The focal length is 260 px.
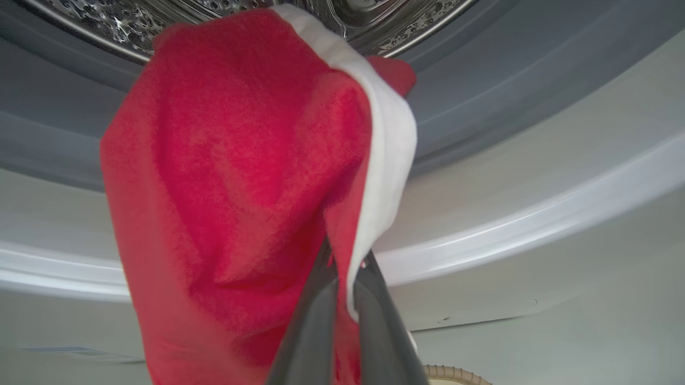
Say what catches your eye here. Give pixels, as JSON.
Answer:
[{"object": "clothes", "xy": [229, 160]}]

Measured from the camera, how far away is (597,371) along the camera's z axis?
13.21 inches

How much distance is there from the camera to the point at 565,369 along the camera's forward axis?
332mm

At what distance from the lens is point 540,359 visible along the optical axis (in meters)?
0.34
